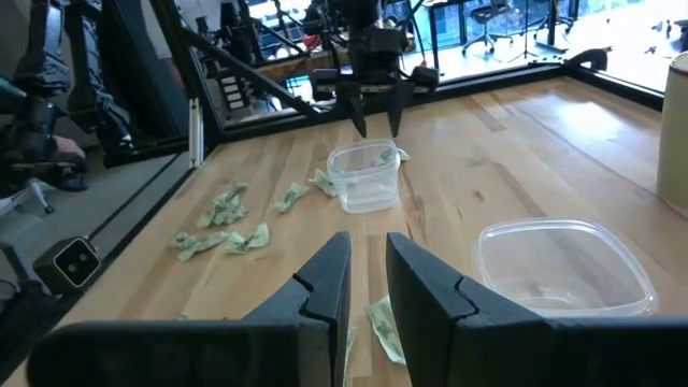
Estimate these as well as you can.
- Before grasping the packet near (383, 321), what lateral and vertical alignment move is needed?
- Right: 20 millimeters, down: 130 millimeters.
- What's the approach distance from the fingertips to the packet near (383, 321)?
- 117 millimeters.
